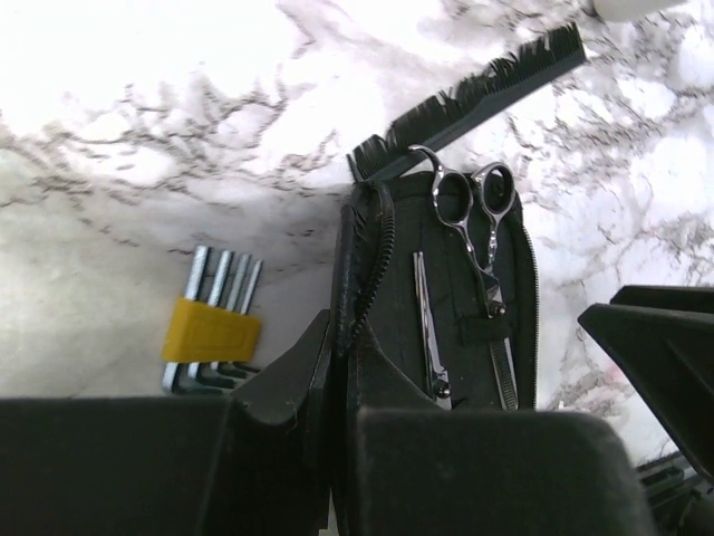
Can you estimate how wide the long black comb at <437, 122> actually is in m? 0.022 meters.
Tell me how far into the scene the silver scissors at <497, 175> sits, measured from the camera. Answer in m. 0.222 meters.
